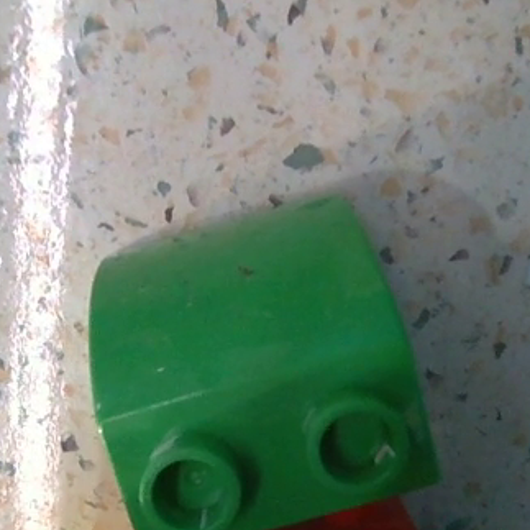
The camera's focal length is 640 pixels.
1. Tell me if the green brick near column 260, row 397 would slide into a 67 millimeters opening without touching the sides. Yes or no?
Yes
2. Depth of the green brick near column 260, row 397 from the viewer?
About 6.2 centimeters.
